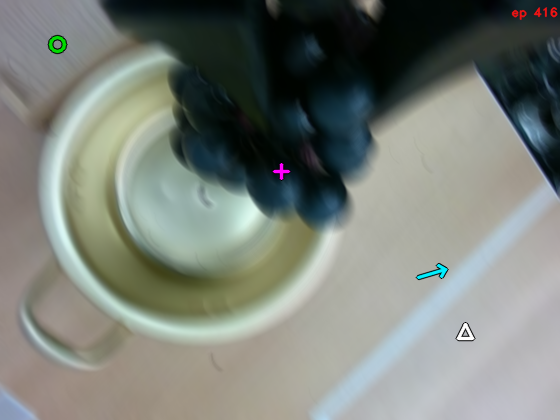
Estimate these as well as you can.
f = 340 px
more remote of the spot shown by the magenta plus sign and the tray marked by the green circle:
The tray marked by the green circle.
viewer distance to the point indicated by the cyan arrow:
30.7 cm.
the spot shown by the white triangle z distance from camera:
31.7 cm.
